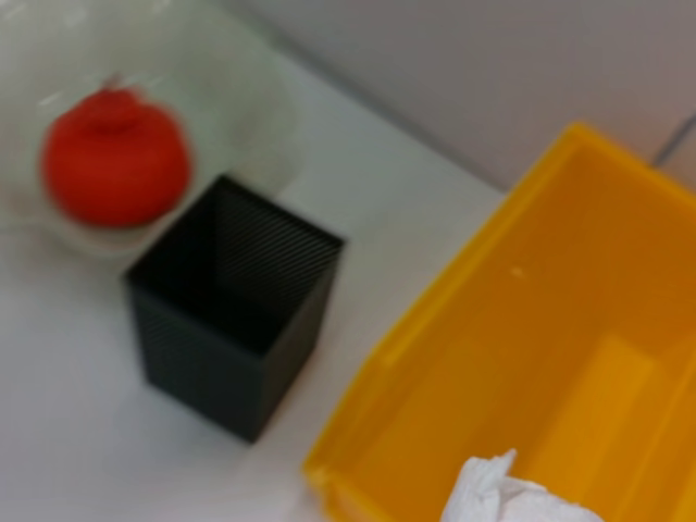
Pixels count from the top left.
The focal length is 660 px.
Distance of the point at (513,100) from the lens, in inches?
Approx. 18.1 inches.
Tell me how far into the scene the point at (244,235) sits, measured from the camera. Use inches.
Approx. 13.6 inches.
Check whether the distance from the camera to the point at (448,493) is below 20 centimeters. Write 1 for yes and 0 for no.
0
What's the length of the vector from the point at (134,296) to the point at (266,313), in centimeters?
Approx. 10.8 centimeters.
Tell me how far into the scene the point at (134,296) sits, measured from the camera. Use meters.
Approx. 0.293 meters.
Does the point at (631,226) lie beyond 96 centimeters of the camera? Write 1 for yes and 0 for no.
0
